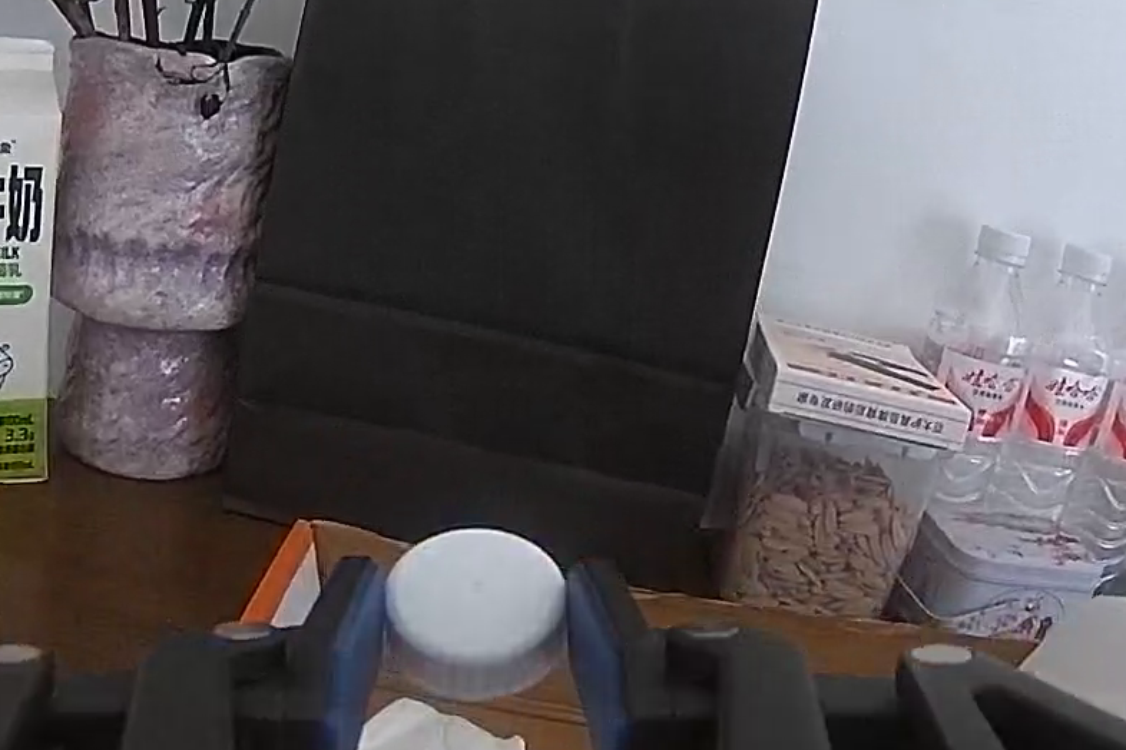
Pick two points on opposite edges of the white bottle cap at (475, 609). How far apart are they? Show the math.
True span ~ 2.5 cm
Endpoints: (475, 528), (475, 702)
Span in the image = 702 - 528 = 174 px
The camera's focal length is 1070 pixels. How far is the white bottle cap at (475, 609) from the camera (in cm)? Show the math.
Depth = focal length * true span / span in the image = 1070 * 2.5 / 174 = 15.4 cm
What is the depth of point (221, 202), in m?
0.545
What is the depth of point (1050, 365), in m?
0.589
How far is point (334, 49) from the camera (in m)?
0.524
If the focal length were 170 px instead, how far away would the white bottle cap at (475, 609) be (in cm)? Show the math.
Depth = focal length * true span / span in the image = 170 * 2.5 / 174 = 2.4 cm
